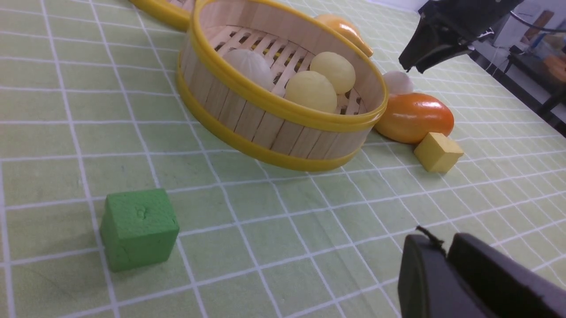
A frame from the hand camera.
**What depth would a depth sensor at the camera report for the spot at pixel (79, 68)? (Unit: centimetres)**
35.3 cm

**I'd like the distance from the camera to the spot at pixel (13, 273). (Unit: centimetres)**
21.7 cm

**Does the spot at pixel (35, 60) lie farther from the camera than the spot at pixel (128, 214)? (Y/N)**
Y

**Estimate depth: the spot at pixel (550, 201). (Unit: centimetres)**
54.8 cm

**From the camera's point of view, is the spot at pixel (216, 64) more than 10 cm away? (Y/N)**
Y

